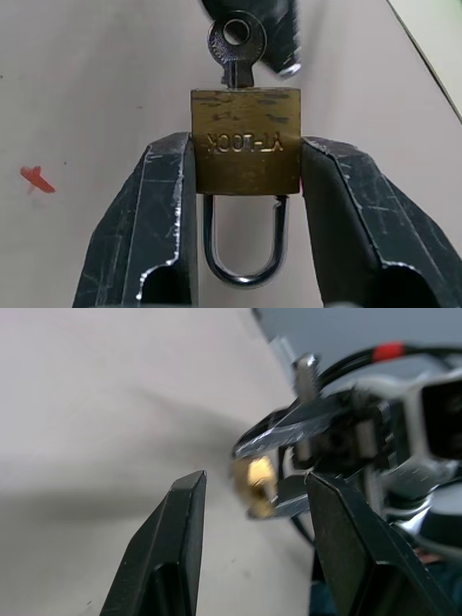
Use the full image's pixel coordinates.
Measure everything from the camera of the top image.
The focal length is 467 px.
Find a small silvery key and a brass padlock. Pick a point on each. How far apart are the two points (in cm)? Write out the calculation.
Small silvery key: at (234, 48), depth ~ 11.6 cm
Brass padlock: at (243, 153), depth ~ 10.7 cm
Gap across the image ~ 2.6 cm
Depth gap = 11.6 - 10.7 = 0.9 cm
Distance = sqrt(gap across the image**2 + depth gap**2) = sqrt(2.6**2 + 0.9**2) = 2.8 cm
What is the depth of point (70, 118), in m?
0.199
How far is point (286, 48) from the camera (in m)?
0.124
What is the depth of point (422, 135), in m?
0.231
